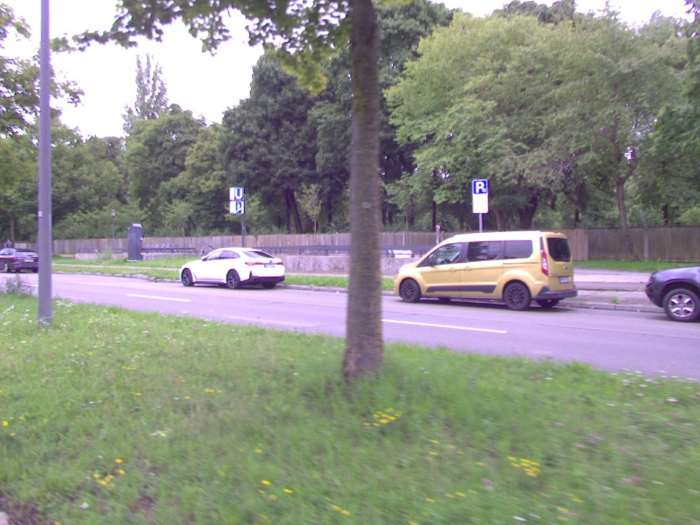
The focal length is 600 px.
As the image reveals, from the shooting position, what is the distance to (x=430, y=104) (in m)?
31.4

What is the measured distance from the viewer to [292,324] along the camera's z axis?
1110 centimetres

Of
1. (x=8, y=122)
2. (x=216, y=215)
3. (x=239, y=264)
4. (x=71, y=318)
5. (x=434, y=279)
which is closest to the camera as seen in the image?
(x=71, y=318)

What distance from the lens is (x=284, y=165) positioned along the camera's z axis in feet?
170

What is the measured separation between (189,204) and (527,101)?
132 feet

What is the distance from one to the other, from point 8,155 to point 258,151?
130 ft

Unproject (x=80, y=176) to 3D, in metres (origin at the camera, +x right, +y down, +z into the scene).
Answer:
(-22.14, -6.85, 49.20)

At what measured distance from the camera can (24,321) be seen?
969 centimetres

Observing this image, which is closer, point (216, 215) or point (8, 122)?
point (8, 122)

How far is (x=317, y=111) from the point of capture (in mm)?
49462

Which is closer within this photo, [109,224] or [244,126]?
[244,126]

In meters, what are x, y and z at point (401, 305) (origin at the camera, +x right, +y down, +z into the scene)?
(1.35, 1.07, 15.78)

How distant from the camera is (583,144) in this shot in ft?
81.7

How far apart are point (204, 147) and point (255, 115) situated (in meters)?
10.3

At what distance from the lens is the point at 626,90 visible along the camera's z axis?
78.1ft

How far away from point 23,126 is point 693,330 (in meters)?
13.4

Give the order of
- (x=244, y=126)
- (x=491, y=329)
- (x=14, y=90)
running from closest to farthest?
(x=491, y=329), (x=14, y=90), (x=244, y=126)

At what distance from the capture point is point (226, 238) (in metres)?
53.9

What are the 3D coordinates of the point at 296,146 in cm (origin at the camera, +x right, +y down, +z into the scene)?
(-460, -970, 5133)

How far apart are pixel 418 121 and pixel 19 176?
2492 centimetres

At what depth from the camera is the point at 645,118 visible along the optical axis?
23389mm

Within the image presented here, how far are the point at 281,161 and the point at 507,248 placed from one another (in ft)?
130

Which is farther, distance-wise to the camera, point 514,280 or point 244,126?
point 244,126
